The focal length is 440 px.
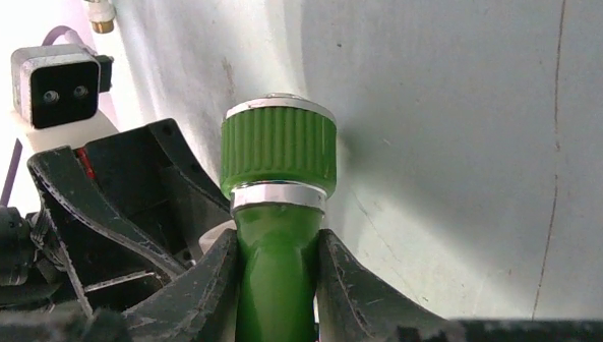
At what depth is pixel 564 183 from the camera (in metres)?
0.09

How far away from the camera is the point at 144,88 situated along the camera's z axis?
0.42 m

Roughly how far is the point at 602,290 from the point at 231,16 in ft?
0.56

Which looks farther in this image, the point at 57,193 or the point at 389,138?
the point at 57,193

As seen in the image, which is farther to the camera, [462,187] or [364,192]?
[364,192]

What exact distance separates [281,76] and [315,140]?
5.8 cm

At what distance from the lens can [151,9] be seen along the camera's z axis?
30.7cm

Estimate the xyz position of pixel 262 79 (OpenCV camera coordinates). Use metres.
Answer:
(-0.017, -0.039, 0.191)

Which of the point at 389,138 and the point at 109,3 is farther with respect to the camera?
the point at 109,3

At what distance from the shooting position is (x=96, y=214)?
216mm

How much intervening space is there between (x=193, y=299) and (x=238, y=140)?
0.180ft

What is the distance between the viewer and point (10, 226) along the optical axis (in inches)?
10.84

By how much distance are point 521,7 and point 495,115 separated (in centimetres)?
2.3

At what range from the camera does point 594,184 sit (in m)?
0.09

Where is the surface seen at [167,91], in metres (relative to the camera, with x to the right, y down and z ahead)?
(-0.106, -0.063, 0.343)

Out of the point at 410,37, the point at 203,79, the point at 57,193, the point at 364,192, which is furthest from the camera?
the point at 203,79

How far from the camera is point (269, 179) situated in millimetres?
125

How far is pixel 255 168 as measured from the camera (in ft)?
0.41

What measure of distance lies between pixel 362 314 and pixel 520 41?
0.200ft

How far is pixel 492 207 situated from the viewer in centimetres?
10.7

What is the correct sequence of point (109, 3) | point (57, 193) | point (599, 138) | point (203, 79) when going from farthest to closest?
point (109, 3) → point (203, 79) → point (57, 193) → point (599, 138)

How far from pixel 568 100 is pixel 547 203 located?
2.3cm

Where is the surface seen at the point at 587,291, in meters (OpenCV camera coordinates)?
(0.060, 0.025, 0.093)
